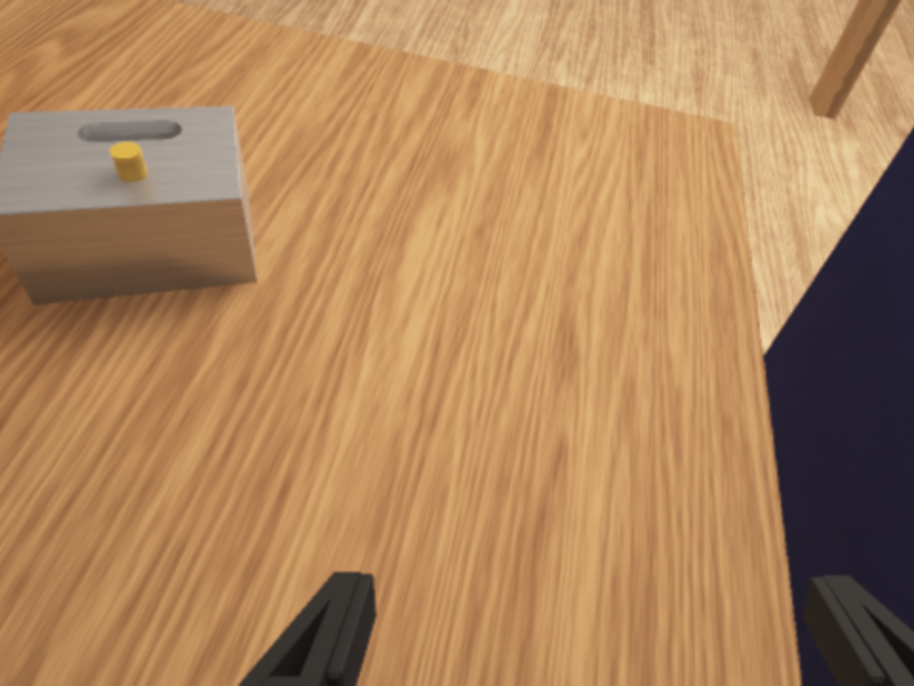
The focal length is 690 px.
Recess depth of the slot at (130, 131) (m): 0.008
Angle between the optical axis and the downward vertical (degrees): 40
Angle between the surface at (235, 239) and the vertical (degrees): 0
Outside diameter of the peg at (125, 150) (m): 0.014
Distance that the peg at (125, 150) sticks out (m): 0.014
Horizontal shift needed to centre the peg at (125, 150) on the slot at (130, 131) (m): 0.038
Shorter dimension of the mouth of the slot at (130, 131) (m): 0.018
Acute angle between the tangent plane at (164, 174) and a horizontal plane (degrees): 0
